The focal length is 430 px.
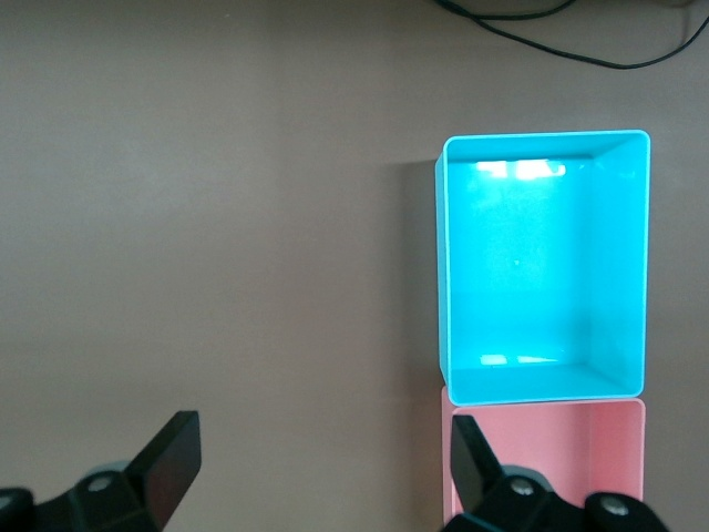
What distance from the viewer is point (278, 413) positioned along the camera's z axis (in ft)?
2.026

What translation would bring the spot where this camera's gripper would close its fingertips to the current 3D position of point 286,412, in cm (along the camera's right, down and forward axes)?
(-9.1, 15.0, 45.4)

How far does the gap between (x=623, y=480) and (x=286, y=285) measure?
524mm

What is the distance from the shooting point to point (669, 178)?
59.6 centimetres

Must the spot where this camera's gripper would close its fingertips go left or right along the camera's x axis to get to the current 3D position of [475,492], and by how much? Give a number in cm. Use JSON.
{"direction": "right", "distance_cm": 4.4}

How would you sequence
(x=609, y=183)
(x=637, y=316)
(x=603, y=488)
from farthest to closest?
1. (x=603, y=488)
2. (x=609, y=183)
3. (x=637, y=316)

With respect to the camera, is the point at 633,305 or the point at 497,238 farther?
the point at 497,238

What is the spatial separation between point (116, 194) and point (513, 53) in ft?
1.893

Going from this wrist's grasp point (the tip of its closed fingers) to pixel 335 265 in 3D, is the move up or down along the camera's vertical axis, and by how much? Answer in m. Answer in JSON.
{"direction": "up", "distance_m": 0.063}

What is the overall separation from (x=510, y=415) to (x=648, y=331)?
0.233 meters

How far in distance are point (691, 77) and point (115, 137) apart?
0.794 meters

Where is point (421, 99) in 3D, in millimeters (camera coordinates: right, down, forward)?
(88, -230, 582)

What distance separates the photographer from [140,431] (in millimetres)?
617

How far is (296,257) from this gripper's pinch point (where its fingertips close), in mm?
448

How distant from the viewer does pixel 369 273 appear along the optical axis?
1.976 ft

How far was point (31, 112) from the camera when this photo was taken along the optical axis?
0.577 m

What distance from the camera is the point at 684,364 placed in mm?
619

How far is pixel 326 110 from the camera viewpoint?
22.91 inches

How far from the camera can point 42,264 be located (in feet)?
1.951

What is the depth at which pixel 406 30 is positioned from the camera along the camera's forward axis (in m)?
0.574

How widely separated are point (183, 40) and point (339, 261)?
36.4 cm

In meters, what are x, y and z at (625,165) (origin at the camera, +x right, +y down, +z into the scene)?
(0.334, -0.127, 0.530)

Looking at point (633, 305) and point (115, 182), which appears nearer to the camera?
point (633, 305)

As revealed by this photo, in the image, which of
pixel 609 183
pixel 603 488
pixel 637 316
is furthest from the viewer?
pixel 603 488

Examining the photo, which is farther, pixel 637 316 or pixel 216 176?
pixel 216 176

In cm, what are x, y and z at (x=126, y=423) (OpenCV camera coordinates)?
(-33.4, 22.6, 61.6)

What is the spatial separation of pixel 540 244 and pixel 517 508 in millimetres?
558
